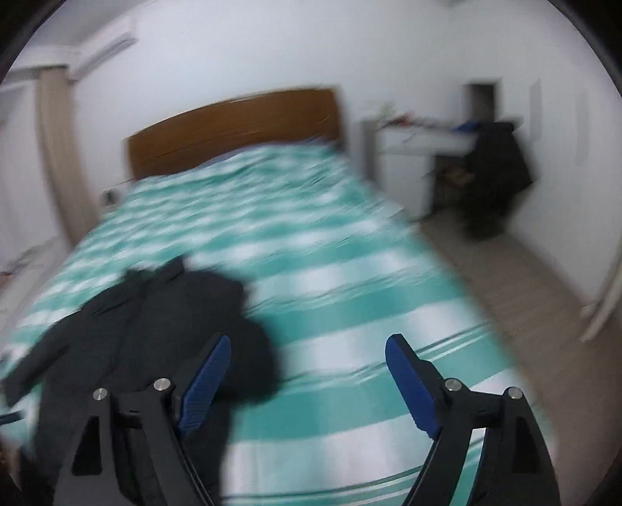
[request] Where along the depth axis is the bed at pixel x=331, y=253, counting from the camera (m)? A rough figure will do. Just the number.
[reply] 0.59
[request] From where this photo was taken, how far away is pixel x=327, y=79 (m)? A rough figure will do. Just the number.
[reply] 1.49
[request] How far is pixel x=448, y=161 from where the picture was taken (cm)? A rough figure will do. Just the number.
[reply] 155
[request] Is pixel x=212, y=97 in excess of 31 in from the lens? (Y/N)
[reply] Y.
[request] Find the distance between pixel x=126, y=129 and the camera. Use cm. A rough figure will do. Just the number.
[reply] 144
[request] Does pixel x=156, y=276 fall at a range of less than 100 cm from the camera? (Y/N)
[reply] Y.
